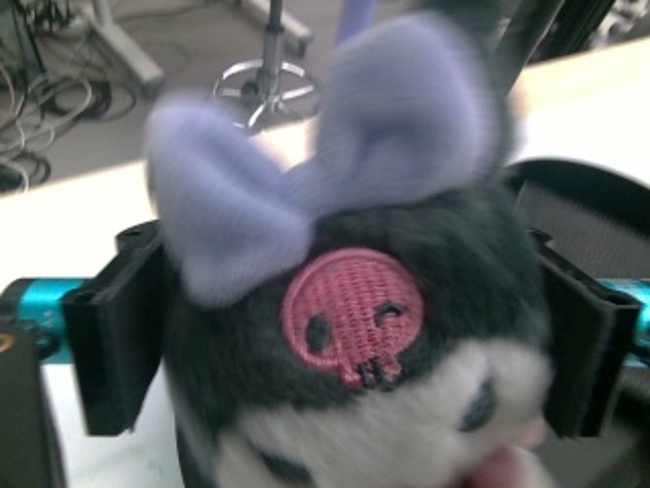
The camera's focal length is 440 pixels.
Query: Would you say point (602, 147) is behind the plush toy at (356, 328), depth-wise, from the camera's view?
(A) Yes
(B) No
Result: A
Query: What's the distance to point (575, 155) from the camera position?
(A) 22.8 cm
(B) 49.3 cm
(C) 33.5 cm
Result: C
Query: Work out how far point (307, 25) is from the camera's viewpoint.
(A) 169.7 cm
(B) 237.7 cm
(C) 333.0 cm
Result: A
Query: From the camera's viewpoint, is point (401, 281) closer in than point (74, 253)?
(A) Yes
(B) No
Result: A
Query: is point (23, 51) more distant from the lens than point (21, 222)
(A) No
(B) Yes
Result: B
